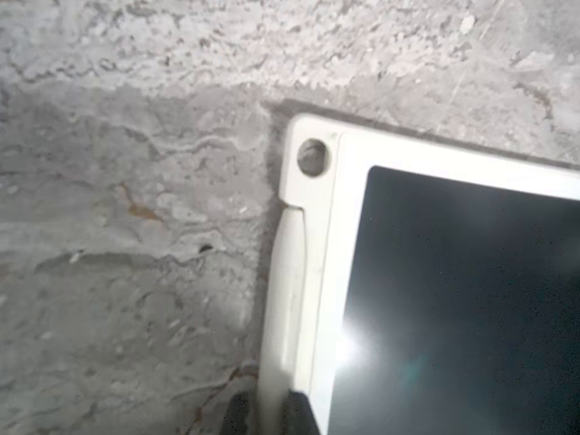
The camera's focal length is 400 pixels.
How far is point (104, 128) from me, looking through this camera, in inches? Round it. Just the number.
3
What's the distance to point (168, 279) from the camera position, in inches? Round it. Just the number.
3
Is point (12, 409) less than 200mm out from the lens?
yep
